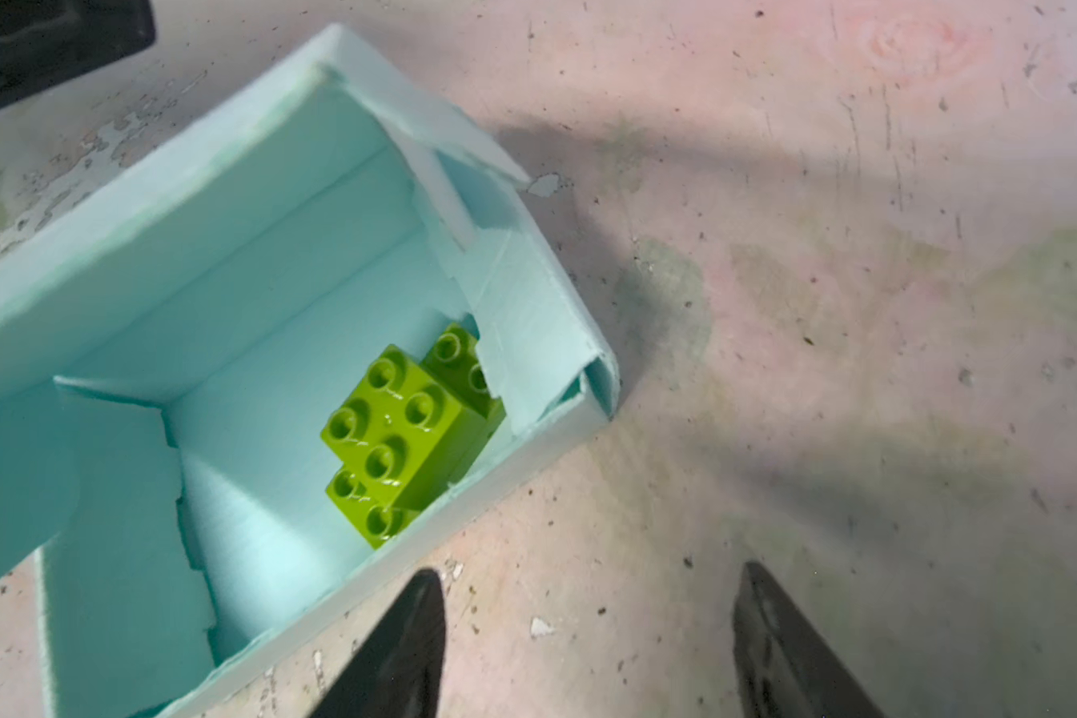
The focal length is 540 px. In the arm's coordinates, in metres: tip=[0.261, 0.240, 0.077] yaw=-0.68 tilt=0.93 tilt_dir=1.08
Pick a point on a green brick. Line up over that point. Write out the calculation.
Green brick: pixel (409, 439)
Going straight down, the gripper lands at: (635, 580)
Offset right in the picture ≈ -0.055 m
Offset up in the picture ≈ 0.034 m
Picture right, in the arm's axes = (cos(yaw), sin(yaw)) = (cos(-0.68), sin(-0.68)) = (0.778, -0.629)
Picture up, in the arm's axes = (-sin(yaw), cos(yaw)) = (0.629, 0.778)
Move = offset right · picture right + offset up · picture up = -0.055 · (0.778, -0.629) + 0.034 · (0.629, 0.778) = (-0.021, 0.061) m
Target = tip + move = (0.261, 0.240) + (-0.021, 0.061) = (0.240, 0.301) m
Length of the move = √((-0.021)² + 0.061²) = 0.065 m
Lined up before moving (within 0.02 m)? 0.065 ≥ 0.02, so no
